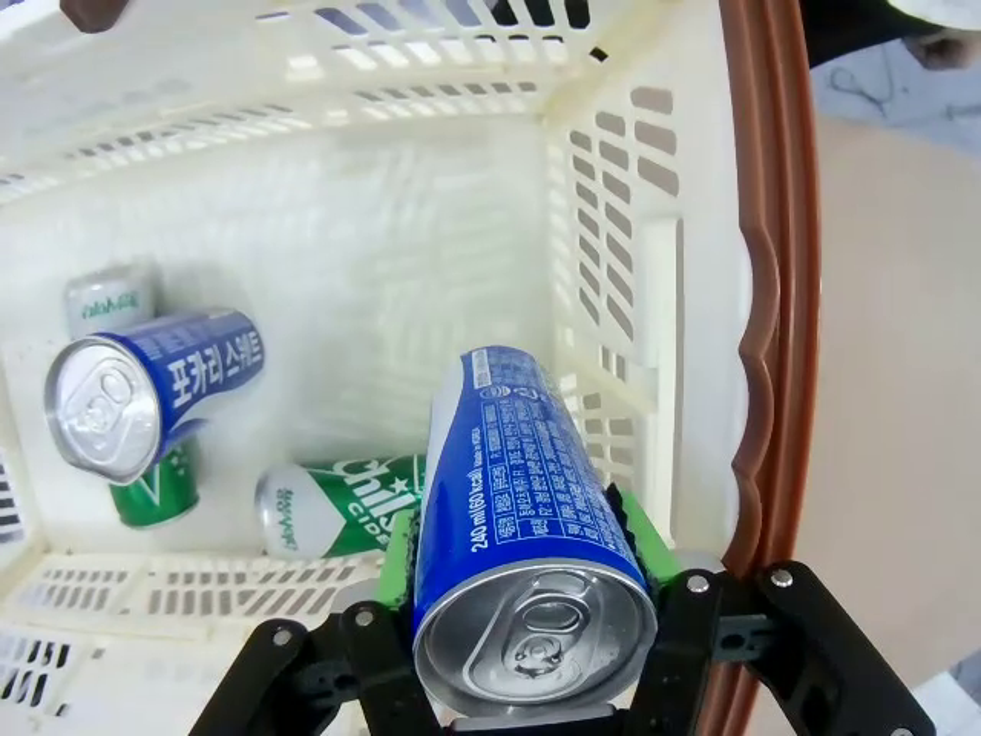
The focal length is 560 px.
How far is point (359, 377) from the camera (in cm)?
29.7
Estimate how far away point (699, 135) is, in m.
0.118
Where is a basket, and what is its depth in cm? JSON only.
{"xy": [414, 183], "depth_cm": 27.6}
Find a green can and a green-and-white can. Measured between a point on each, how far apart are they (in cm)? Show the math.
Green can: at (161, 497), depth ≈ 25.0 cm
Green-and-white can: at (331, 509), depth ≈ 26.0 cm
Offset across the image ≈ 9.4 cm
Depth offset = 26.0 - 25.0 = 1.0 cm
Distance = √(offset across the image² + depth offset²) = √(9.4² + 1.0²) = 9.5 cm
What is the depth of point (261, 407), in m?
0.294
